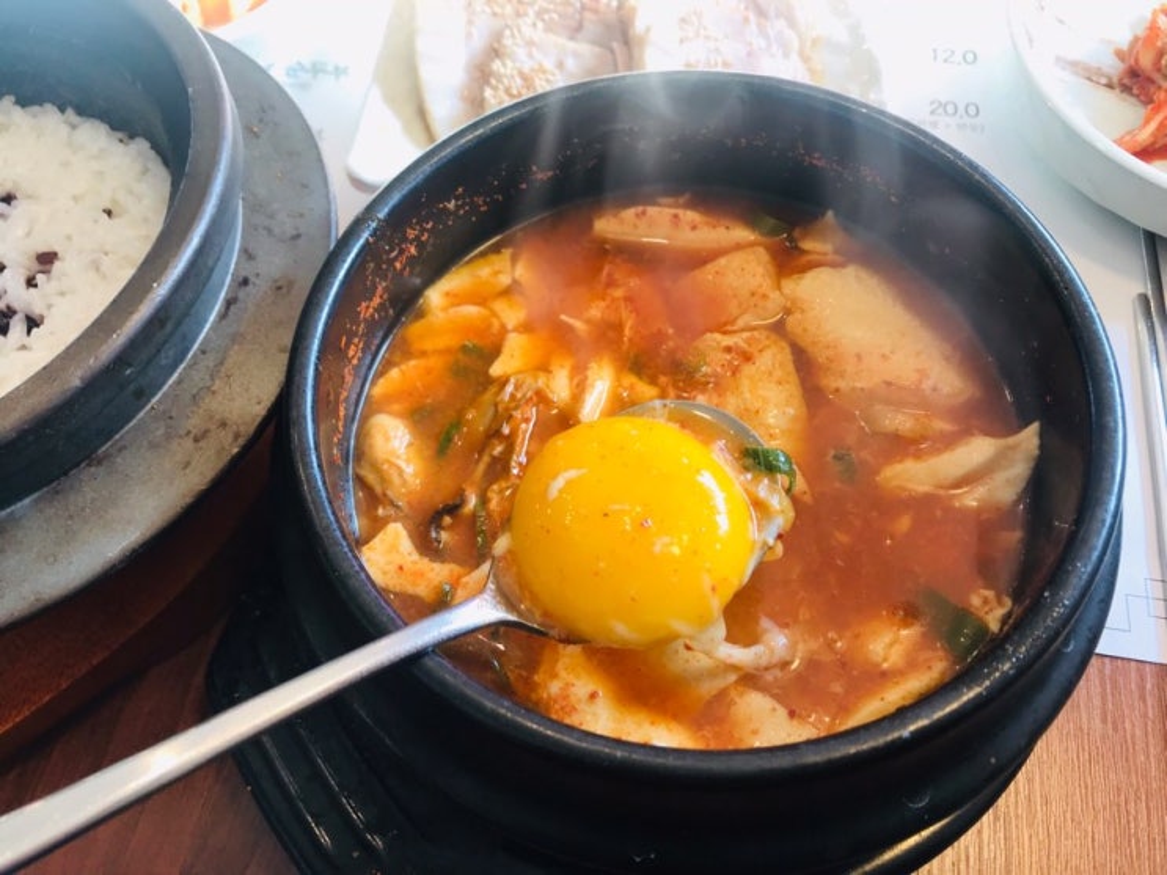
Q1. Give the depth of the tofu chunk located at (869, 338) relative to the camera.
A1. 27.7 centimetres

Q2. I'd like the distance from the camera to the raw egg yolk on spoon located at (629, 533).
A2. 22.9 centimetres

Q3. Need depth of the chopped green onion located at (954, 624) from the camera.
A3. 24.5 centimetres

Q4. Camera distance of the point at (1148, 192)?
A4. 31.2 centimetres

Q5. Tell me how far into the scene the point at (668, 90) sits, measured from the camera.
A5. 27.8 centimetres

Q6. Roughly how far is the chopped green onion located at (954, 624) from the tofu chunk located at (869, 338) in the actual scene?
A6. 5.9 centimetres

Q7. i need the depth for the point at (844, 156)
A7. 28.1 centimetres

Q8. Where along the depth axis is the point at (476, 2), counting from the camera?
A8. 34.6 centimetres

